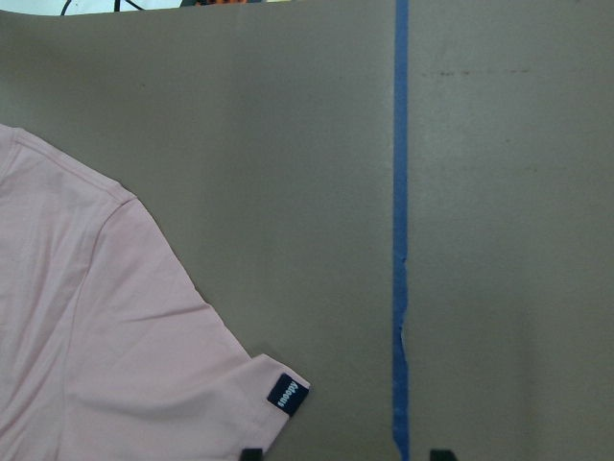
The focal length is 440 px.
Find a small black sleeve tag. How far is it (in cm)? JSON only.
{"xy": [289, 394], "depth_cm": 29.1}
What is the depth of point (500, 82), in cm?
33.1
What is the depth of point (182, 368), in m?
0.306
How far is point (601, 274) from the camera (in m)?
0.286
